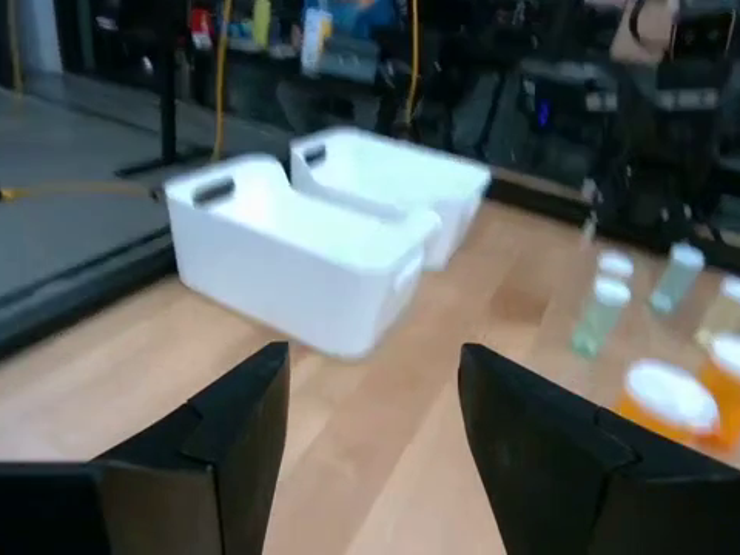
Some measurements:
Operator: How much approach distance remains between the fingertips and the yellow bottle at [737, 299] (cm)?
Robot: About 28.3 cm.
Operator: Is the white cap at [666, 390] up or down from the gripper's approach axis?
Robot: You'd move down.
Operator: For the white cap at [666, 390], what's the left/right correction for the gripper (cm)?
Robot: Looks like 17.6 cm right.
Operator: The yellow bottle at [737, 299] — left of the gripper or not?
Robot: No.
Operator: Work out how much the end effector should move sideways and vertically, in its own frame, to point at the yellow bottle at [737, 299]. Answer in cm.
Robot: It's 32.6 cm right and 9.7 cm down.
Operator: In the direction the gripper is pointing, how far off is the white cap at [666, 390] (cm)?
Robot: Approximately 14.1 cm.
